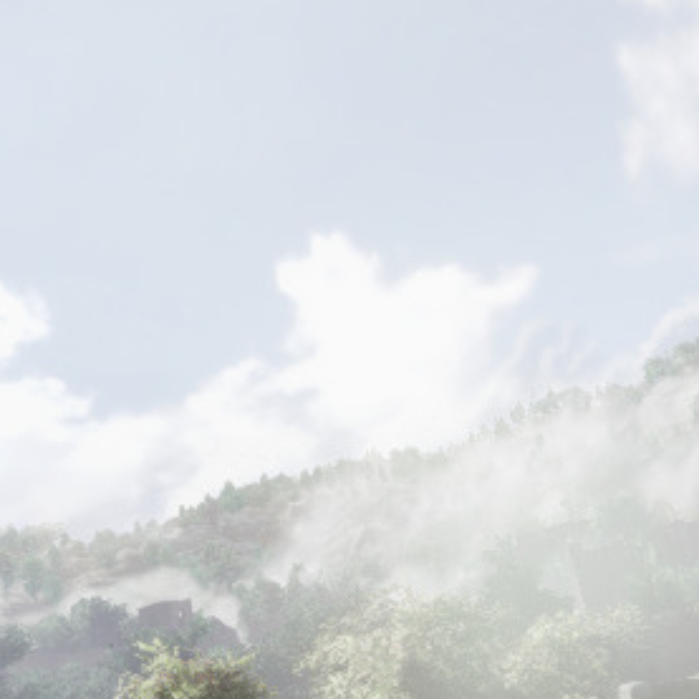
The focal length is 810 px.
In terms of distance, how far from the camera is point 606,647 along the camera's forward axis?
1519 centimetres

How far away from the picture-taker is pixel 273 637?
5034 centimetres

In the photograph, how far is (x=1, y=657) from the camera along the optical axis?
37.9m

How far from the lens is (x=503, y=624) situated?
53.8 feet

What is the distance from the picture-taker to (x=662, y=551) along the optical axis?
219 ft

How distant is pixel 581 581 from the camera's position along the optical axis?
6664 centimetres

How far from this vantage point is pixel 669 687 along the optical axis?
1002 cm
